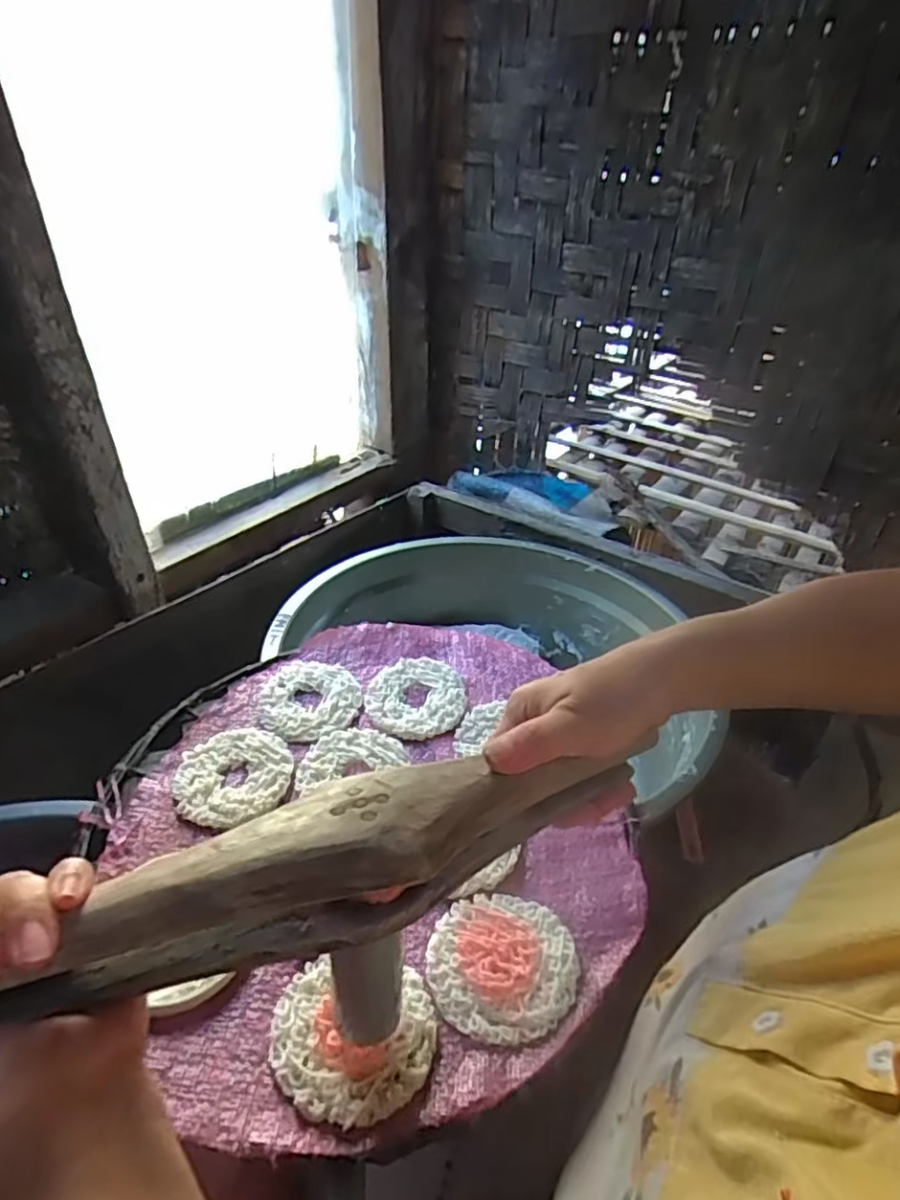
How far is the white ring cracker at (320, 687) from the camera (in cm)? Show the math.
Edges: (257, 702), (362, 702)
True size ≈ 8.4 cm
Apparent size = 362 - 257 = 105 px
Focal length ≈ 650 px
Distance = focal length × true size / apparent size = 650 × 8.4 / 105 = 52.0 cm
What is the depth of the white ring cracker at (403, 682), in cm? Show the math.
Edges: (363, 699), (467, 699)
True size ≈ 8.4 cm
Apparent size = 467 - 363 = 104 px
Distance = focal length × true size / apparent size = 650 × 8.4 / 104 = 52.5 cm
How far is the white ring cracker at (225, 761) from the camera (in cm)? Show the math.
Edges: (171, 782), (291, 781)
True size ≈ 8.5 cm
Apparent size = √((291 - 171)² + (782 - 781)²) = 120 px
Distance = focal length × true size / apparent size = 650 × 8.5 / 120 = 46.0 cm
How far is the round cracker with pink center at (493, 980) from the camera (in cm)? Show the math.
Edges: (424, 970), (581, 971)
True size ≈ 8.6 cm
Apparent size = √((581 - 424)² + (971 - 970)²) = 157 px
Distance = focal length × true size / apparent size = 650 × 8.6 / 157 = 35.6 cm
